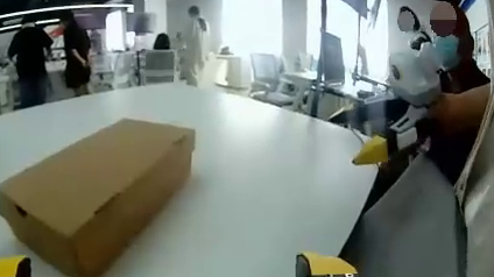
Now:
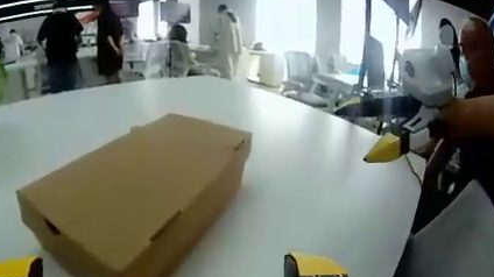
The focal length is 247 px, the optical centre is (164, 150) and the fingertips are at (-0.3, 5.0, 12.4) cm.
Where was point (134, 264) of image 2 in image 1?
[81, 232]
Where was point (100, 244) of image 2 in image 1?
[56, 218]
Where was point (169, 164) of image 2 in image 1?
[117, 158]
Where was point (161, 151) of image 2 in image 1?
[112, 149]
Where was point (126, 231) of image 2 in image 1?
[77, 208]
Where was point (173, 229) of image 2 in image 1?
[115, 206]
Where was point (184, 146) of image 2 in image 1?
[132, 143]
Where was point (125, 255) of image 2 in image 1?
[73, 225]
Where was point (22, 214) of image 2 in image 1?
out of view
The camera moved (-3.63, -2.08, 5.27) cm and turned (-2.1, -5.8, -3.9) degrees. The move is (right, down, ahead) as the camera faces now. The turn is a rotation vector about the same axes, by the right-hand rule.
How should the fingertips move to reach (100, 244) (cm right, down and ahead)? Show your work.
Match in image 1: (56, 218)
Lens distortion: large, but it mostly cancels out here
Without the rotation = (56, 218) rotated by (2.1, 5.8, 3.9) degrees = (82, 200)
Parallax in y = 200 - 244 = -44 px
Pixels from centre = 200 - 150 = 50 px
Depth = (focal length · move down - pixels from centre · move ahead) / parallax = (247 · (-2.08) - 50 · 5.27) / (-44) = (-513.76 - 263.5) / (-44) = -777.26 / (-44) = 17.7 cm
Right of the camera ≈ -4.9 cm
Down from the camera ≈ 7.3 cm
From the fingertips = (right, down, depth) - fingertips = (-4.9, 7.3, 17.7) - (-0.3, 5.0, 12.4) = (-4.6, 2.3, 5.3) cm
Would the fingertips close on that exact spot? no
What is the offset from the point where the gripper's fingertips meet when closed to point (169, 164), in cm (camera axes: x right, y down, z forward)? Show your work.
Match in image 1: (117, 158)
Lens distortion: small
Without the rotation = (117, 158) rotated by (2.1, 5.8, 3.9) degrees = (142, 147)
Parallax in x = 142 - 169 = -27 px
Pixels from centre = 142 - 164 = -22 px
Depth = (focal length · move right - pixels from centre · move ahead) / parallax = (247 · (-3.63) - (-22) · 5.27) / (-27) = (-896.61 - (-115.94)) / (-27) = -780.67 / (-27) = 28.9 cm
Right of the camera = (x - centre x) · depth / focal length = (169 - 164) · 28.9 / 247 = 0.6 cm
Down from the camera = (y - centre y) · depth / focal length = (164 - 150) · 28.9 / 247 = 1.6 cm
From the fingertips = (right, down, depth) - fingertips = (0.6, 1.6, 28.9) - (-0.3, 5.0, 12.4) = (0.9, -3.4, 16.5) cm
Would the fingertips close on that exact spot? no
